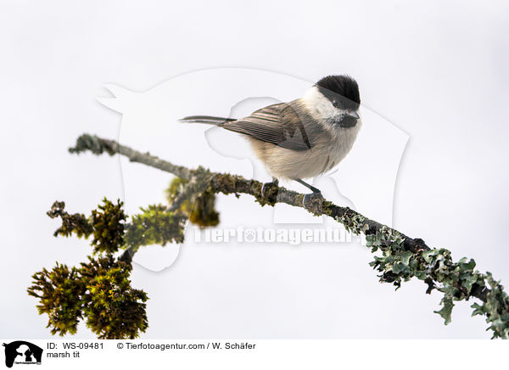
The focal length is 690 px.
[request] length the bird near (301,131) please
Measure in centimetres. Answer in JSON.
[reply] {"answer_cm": 10.8}
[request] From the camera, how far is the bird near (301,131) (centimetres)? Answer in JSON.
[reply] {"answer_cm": 41.9}
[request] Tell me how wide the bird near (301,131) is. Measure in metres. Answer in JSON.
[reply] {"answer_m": 0.059}
